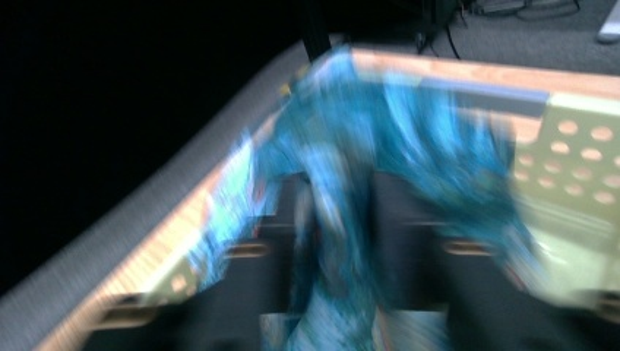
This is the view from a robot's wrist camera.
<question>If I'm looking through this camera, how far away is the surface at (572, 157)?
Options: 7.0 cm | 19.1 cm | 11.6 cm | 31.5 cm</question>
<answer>19.1 cm</answer>
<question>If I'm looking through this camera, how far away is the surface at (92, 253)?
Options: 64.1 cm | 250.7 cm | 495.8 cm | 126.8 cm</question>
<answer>126.8 cm</answer>
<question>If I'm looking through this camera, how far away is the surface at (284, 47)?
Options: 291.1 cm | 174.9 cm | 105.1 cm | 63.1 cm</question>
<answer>174.9 cm</answer>
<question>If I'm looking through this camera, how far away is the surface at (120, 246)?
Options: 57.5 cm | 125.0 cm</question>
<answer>125.0 cm</answer>
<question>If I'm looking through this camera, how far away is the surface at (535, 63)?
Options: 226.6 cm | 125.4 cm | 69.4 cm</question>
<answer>125.4 cm</answer>
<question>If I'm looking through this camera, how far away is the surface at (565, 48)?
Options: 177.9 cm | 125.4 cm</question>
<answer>125.4 cm</answer>
